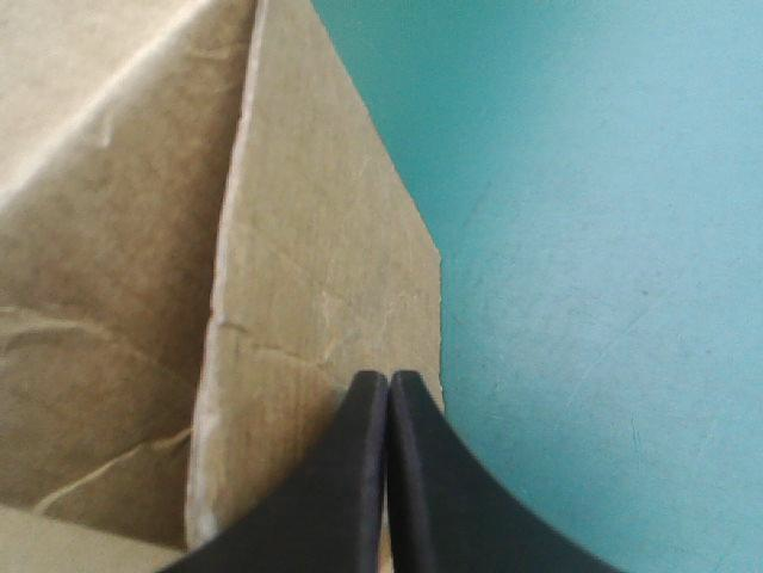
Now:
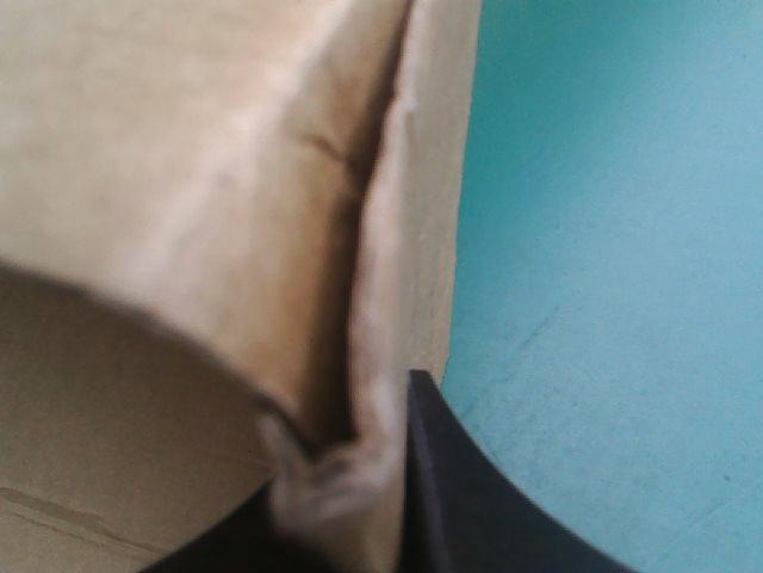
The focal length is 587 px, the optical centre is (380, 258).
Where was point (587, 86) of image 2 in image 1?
out of view
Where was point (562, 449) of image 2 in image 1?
[507, 301]
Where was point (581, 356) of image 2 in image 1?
[513, 220]
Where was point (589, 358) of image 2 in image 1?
[521, 221]
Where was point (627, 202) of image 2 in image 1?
[539, 69]
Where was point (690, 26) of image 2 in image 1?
out of view
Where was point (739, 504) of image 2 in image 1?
[657, 311]
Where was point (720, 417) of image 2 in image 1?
[636, 243]
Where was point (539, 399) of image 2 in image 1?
[483, 265]
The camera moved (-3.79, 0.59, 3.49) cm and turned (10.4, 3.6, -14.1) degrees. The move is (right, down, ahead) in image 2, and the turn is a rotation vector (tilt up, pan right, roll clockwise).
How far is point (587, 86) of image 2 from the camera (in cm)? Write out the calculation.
Same point in image 1: out of view, so can't triangulate
Depth by eye ≈ 29.3 cm
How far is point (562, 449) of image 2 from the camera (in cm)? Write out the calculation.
Same point in image 1: (507, 301)
Lens distortion: small
Corrected for the turn = (507, 301) rotated by (-10.4, -3.6, 14.1) degrees = (445, 435)
Shift in x = 445 − 562 = -117 px
Pixels from centre = 445 − 380 = 65 px
Depth = (focal length × move right − pixels from centre × move ahead) ÷ shift = (587 × (-3.79) − 65 × 3.49) ÷ (-117) = (-2224.73 − 226.85) ÷ (-117) = -2451.58 ÷ (-117) = 21.0 cm
